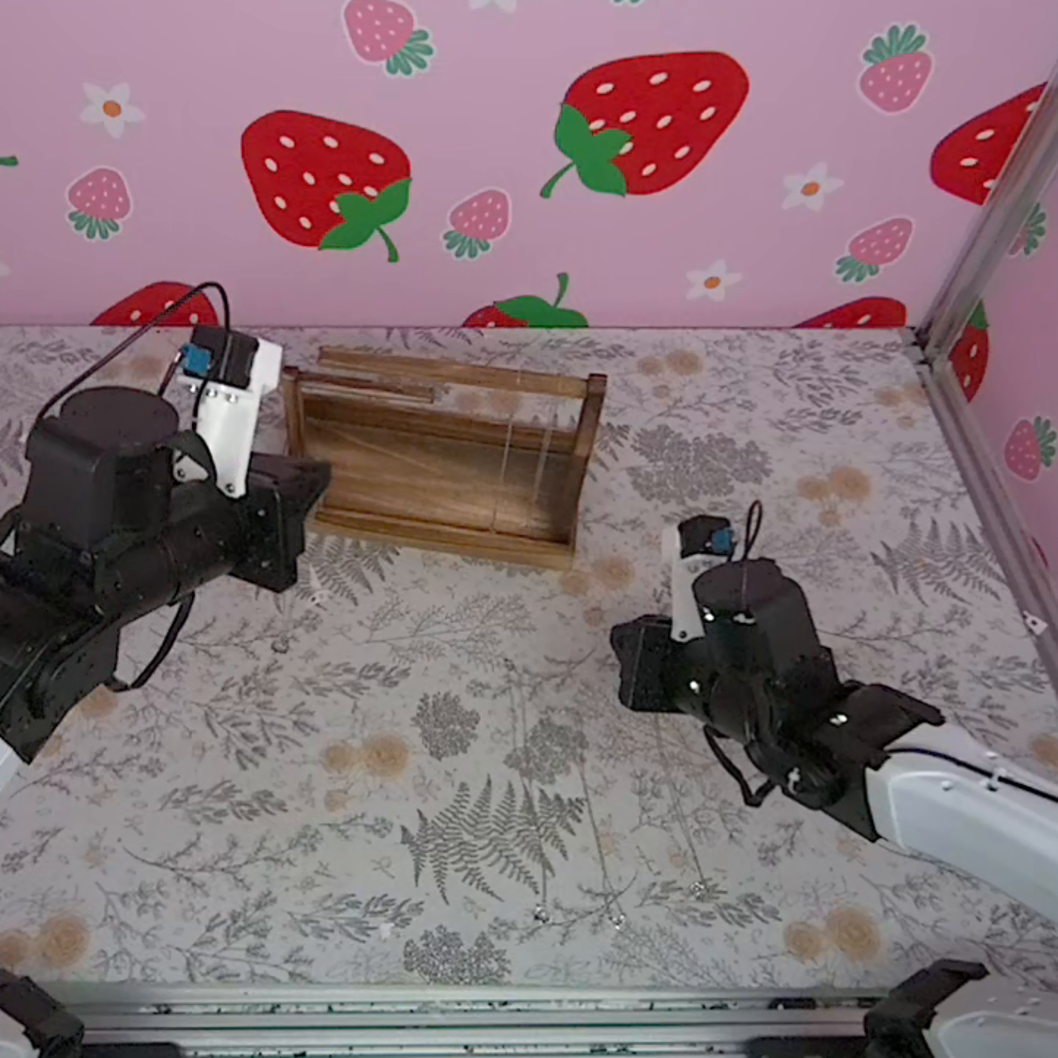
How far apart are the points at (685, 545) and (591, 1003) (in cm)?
35.9
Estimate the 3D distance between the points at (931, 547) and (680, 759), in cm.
36.5
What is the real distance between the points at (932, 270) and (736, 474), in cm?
35.7
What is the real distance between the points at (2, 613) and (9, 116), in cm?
72.7
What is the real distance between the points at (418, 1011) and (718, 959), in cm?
23.4
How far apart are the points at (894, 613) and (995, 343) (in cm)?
37.8
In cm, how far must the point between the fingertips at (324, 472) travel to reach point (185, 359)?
15.3
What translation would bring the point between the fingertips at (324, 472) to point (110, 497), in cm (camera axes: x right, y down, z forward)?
-9.2, 0.5, -19.3
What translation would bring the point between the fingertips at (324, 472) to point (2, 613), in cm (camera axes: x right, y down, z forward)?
-13.7, 5.7, -21.2
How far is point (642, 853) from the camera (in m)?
0.872
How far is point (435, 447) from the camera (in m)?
1.130
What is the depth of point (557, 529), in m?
1.034
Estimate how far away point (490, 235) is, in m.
1.182
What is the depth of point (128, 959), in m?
0.819
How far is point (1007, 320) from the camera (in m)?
1.188
